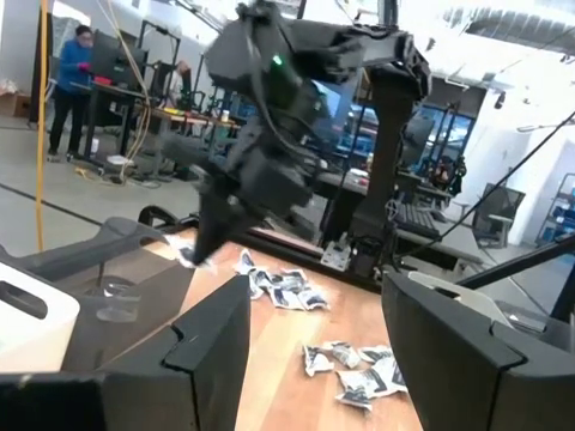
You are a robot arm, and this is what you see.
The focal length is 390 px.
Seen from the camera, of the spot at pixel (448, 54) and the spot at pixel (370, 85) the further one is the spot at pixel (448, 54).
Comparing the spot at pixel (455, 42) and the spot at pixel (564, 358), the more distant object is the spot at pixel (455, 42).
Seen from the camera, the spot at pixel (286, 310) lies at a depth of fifty-eight centimetres.
The scene depth at the spot at pixel (302, 398) is forty centimetres.
Measured from the camera, the spot at pixel (164, 90) is four hundred eighty-one centimetres away.
